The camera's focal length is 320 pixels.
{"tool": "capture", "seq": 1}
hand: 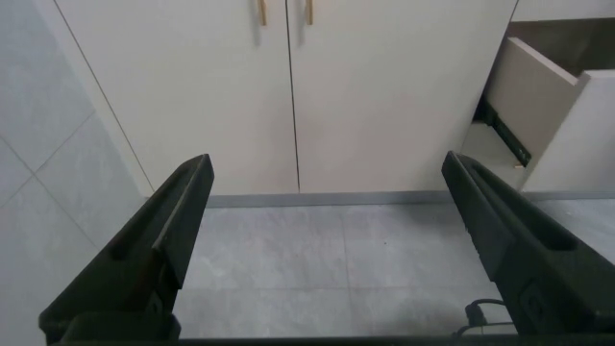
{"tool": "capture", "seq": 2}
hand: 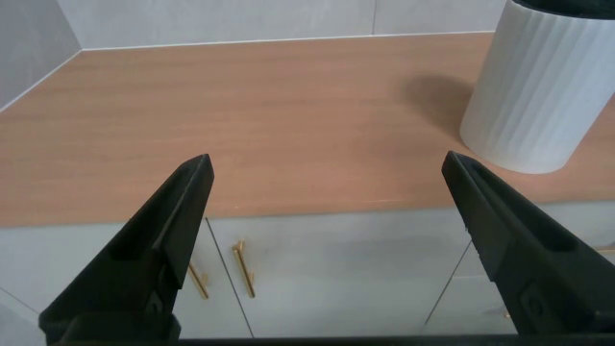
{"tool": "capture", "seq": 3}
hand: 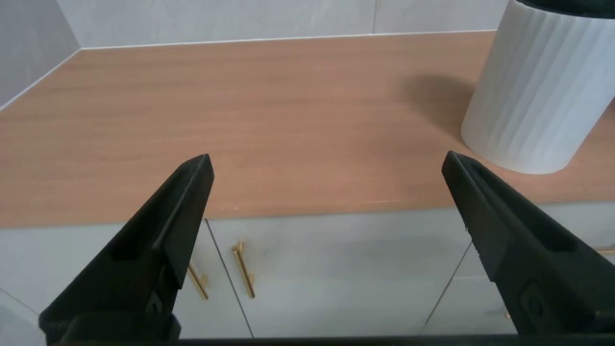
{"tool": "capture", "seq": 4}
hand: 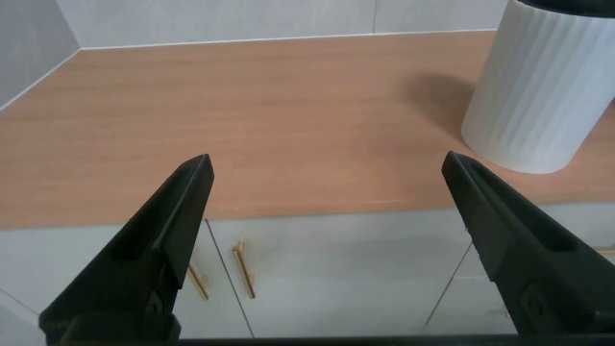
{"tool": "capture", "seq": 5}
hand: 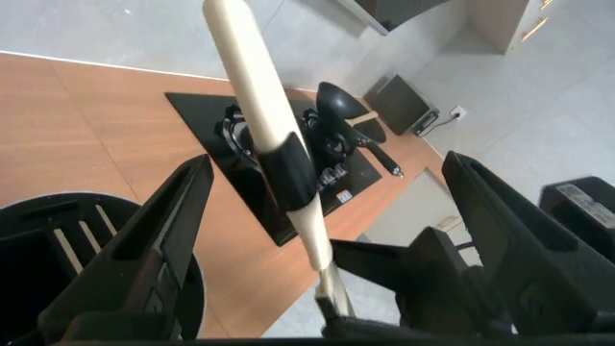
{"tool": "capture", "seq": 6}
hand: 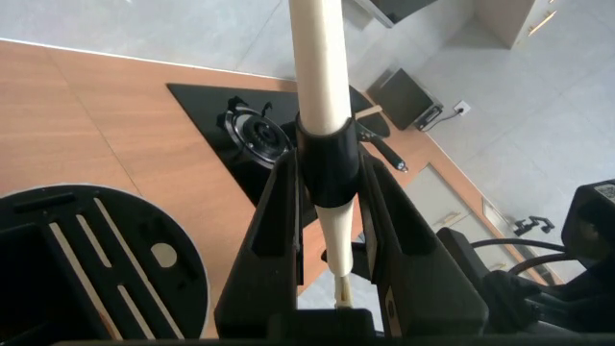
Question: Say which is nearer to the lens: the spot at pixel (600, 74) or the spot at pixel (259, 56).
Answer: the spot at pixel (259, 56)

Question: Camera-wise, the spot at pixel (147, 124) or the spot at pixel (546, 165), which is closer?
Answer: the spot at pixel (147, 124)

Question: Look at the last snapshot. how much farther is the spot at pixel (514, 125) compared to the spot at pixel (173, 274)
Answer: about 1.584 meters

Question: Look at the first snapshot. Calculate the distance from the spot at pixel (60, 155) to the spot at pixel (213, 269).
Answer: about 0.454 meters

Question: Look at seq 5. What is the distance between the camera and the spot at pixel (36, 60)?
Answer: about 0.488 meters

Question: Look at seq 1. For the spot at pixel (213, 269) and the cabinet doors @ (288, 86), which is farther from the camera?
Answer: the spot at pixel (213, 269)

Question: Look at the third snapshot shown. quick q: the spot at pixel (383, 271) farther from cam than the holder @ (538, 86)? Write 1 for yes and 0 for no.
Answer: 1

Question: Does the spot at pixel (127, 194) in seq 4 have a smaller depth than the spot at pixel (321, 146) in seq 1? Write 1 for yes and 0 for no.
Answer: 1

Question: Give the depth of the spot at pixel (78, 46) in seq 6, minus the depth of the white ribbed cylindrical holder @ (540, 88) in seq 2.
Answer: 0.158 meters

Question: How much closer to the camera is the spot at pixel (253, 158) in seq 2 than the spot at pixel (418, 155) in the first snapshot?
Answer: 0.336 meters

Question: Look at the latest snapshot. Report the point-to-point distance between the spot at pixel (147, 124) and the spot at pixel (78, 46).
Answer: about 0.176 meters

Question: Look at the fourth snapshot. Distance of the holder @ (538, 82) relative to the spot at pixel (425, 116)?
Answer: about 0.197 meters

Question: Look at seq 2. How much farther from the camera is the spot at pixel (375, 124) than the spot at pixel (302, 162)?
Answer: about 0.073 meters

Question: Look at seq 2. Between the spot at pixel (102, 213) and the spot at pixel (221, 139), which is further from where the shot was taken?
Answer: the spot at pixel (221, 139)

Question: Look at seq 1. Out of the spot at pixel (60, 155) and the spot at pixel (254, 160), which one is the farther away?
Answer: the spot at pixel (254, 160)

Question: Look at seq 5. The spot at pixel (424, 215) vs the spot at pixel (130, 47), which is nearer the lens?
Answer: the spot at pixel (130, 47)

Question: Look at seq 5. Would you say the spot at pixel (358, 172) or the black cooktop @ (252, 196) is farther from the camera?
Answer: the spot at pixel (358, 172)

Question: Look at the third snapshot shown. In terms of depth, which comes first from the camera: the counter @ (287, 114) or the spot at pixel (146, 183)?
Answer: the spot at pixel (146, 183)

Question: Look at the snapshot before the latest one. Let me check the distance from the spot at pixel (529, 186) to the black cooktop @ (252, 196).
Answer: about 1.877 meters

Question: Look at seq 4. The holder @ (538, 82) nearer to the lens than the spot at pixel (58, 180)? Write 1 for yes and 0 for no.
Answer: 1

